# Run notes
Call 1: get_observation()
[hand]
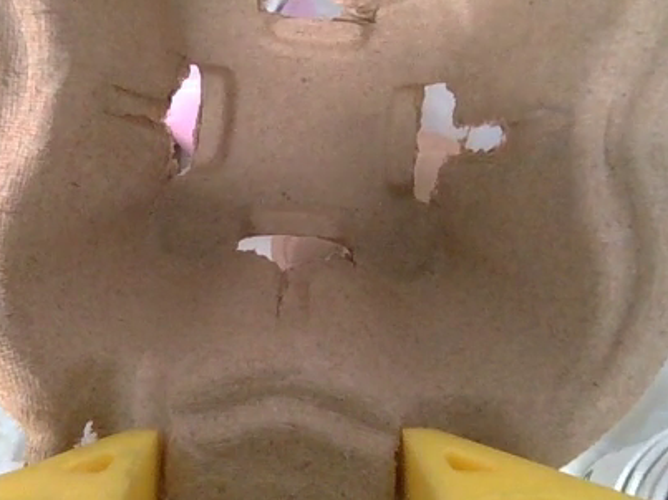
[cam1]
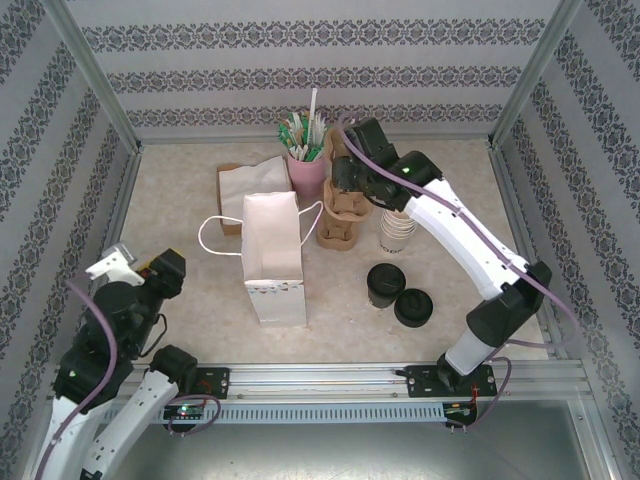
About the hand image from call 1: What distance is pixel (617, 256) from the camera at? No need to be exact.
9 centimeters
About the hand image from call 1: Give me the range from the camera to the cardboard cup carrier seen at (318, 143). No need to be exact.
13 centimeters
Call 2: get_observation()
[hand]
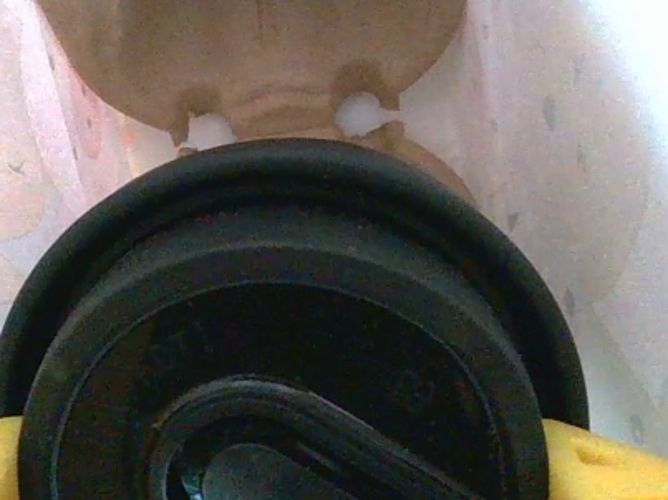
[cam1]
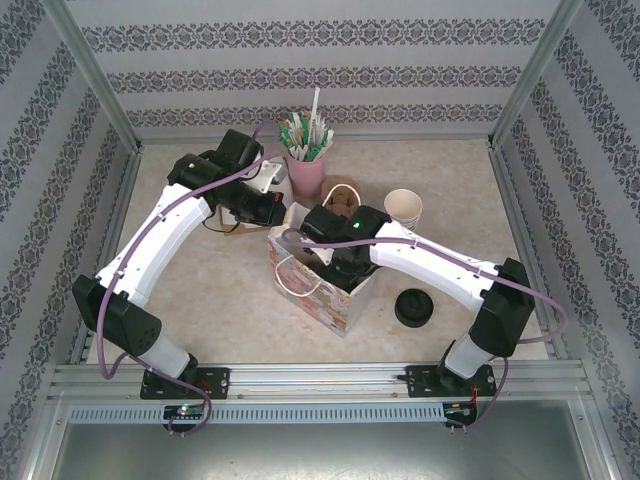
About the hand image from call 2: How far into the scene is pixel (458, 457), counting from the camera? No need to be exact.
8 centimeters
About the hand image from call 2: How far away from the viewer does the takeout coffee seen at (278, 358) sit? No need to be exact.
8 centimeters
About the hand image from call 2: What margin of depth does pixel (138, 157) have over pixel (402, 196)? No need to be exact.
13 centimeters
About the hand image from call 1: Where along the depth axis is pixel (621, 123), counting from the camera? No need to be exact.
9 centimeters
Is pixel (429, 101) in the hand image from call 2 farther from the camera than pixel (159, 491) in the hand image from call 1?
yes
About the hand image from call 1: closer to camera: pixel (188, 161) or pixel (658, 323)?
pixel (658, 323)
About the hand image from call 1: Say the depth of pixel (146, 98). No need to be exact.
11 centimeters
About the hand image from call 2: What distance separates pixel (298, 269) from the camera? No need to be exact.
8 centimeters
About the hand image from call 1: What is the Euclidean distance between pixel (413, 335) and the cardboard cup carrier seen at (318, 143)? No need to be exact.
4 centimeters
